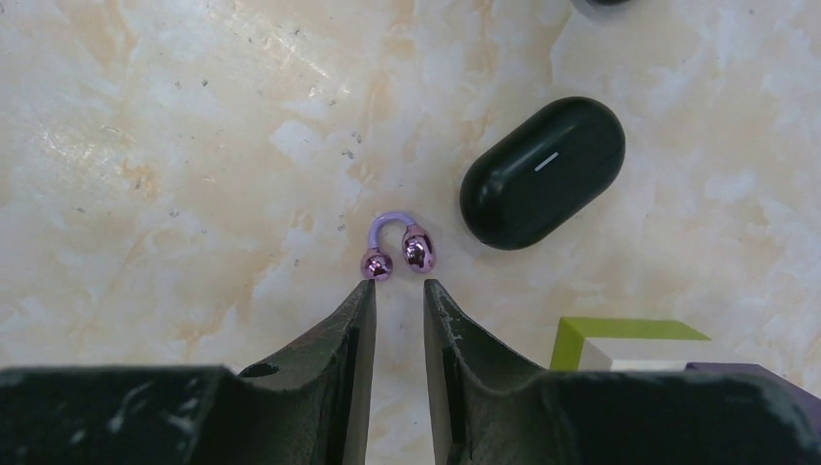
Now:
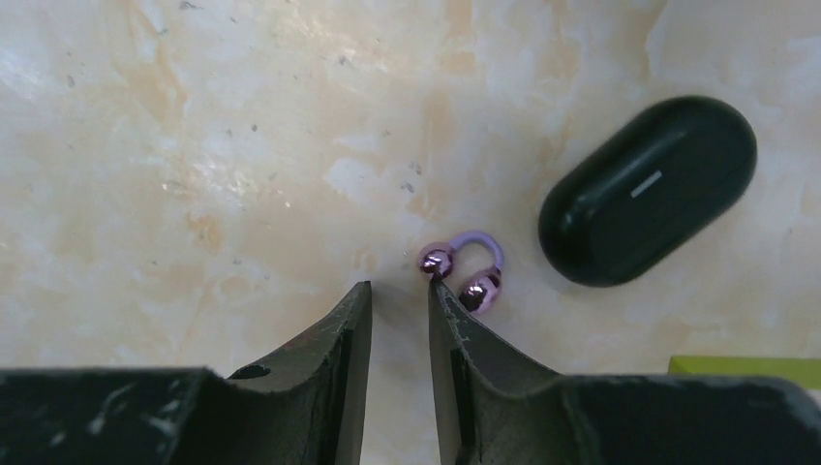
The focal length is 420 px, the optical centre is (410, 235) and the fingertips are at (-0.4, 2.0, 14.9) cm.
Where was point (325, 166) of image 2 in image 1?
[272, 127]
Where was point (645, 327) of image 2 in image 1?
[541, 291]
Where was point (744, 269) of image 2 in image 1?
[615, 246]
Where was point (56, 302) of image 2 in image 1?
out of view
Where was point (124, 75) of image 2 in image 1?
[65, 11]
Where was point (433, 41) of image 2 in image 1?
[380, 25]
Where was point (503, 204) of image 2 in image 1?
[431, 176]
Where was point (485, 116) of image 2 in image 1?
[420, 98]
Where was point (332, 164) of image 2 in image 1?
[279, 125]
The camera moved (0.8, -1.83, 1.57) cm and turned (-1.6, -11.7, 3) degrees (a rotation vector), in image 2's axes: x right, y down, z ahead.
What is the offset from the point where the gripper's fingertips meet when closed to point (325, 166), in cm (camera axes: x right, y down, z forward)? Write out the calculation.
Same point in image 1: (272, 127)
Lens distortion: small
With the camera's turn undone = (272, 127) rotated by (1.6, 11.7, -3) degrees = (356, 125)
Shift in y = 125 - 166 = -41 px
Pixels from centre = 125 - 235 = -110 px
Depth = (focal length × move down - pixels from centre × move ahead) / shift = (420 × (-1.83) - (-110) × 1.57) / (-41) = (-768.6 - (-172.7)) / (-41) = -595.9 / (-41) = 14.5 cm
Right of the camera = (x - centre x) × depth / focal length = (325 - 410) × 14.5 / 420 = -2.9 cm
Down from the camera = (y - centre y) × depth / focal length = (166 - 235) × 14.5 / 420 = -2.4 cm
From the fingertips = (right, down, depth) - fingertips = (-2.9, -2.4, 14.5) - (-0.4, 2.0, 14.9) = (-2.5, -4.4, -0.4) cm
Between the fingers? no
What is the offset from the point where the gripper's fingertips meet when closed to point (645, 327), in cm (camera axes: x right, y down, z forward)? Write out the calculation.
Same point in image 1: (541, 291)
Lens distortion: small
With the camera's turn undone = (541, 291) rotated by (1.6, 11.7, -3) degrees = (645, 274)
Shift in y = 274 - 327 = -53 px
Pixels from centre = 274 - 235 = 39 px
Depth = (focal length × move down - pixels from centre × move ahead) / shift = (420 × (-1.83) - 39 × 1.57) / (-53) = (-768.6 - 61.23) / (-53) = -829.83 / (-53) = 15.7 cm
Right of the camera = (x - centre x) × depth / focal length = (645 - 410) × 15.7 / 420 = 8.8 cm
Down from the camera = (y - centre y) × depth / focal length = (327 - 235) × 15.7 / 420 = 3.4 cm
From the fingertips = (right, down, depth) - fingertips = (8.8, 3.4, 15.7) - (-0.4, 2.0, 14.9) = (9.2, 1.4, 0.8) cm
Between the fingers? no
